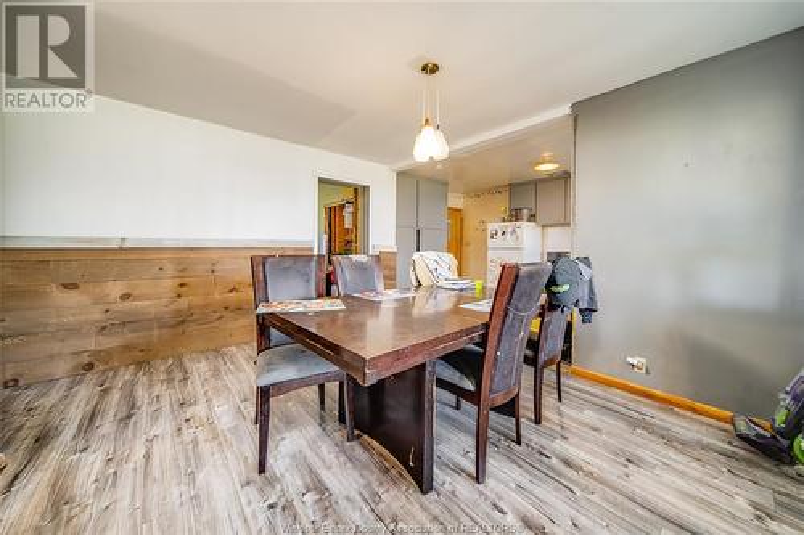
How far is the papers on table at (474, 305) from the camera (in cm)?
174.5
